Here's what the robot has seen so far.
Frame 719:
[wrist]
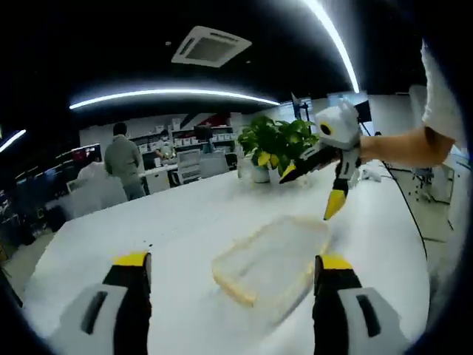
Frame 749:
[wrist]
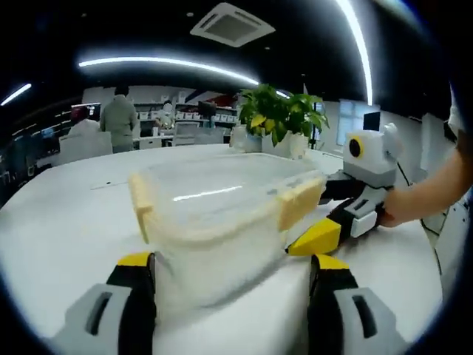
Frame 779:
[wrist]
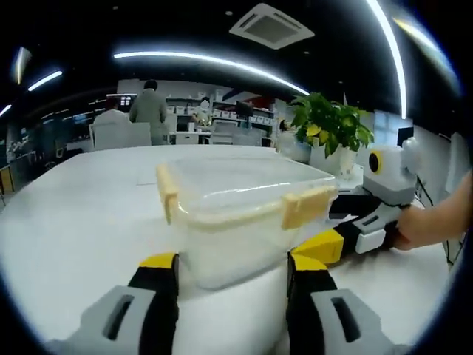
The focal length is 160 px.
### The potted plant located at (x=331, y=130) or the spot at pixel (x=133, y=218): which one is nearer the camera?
spot at pixel (x=133, y=218)

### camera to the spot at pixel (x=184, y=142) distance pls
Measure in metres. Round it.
2.62

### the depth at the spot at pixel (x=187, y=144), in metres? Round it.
2.67

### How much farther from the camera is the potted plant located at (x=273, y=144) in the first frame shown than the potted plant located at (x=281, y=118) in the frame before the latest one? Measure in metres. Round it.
0.08

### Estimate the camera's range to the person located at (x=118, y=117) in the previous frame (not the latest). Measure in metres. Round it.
1.60

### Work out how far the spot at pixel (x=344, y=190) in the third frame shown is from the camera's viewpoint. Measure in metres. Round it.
0.19

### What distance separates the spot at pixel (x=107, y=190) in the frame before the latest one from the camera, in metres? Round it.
0.23

